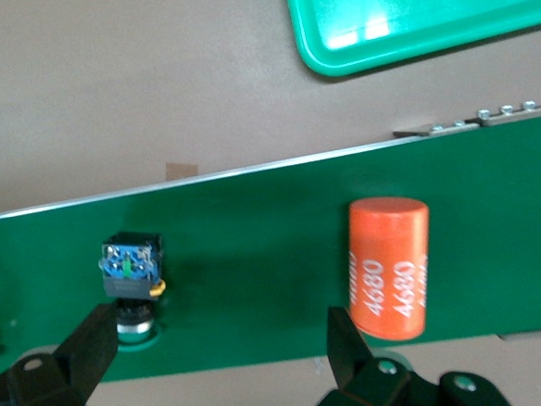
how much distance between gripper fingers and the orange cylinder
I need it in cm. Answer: about 10.7 cm
